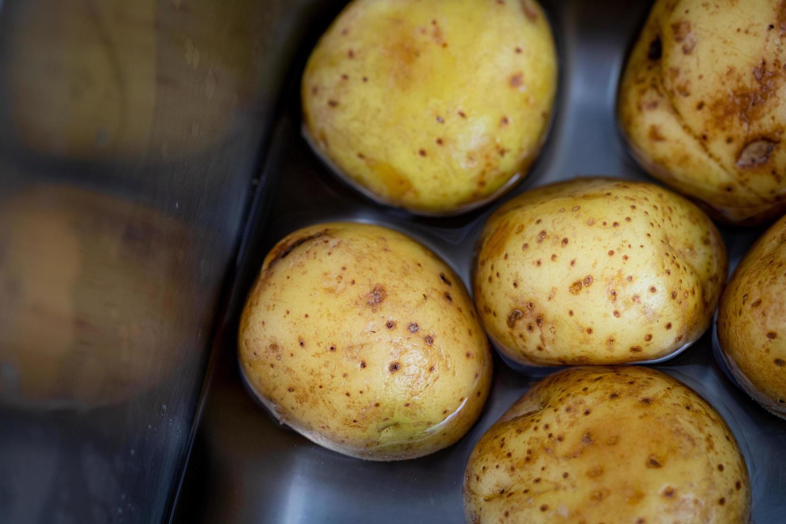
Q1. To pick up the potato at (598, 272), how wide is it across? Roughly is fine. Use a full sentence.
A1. To grasp the potato at (598, 272), the gripper must open about 2 in.

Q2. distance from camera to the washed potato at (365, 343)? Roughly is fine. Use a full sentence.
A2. Judging by eye, the washed potato at (365, 343) is 10 in from the camera.

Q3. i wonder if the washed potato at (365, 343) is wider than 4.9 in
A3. no

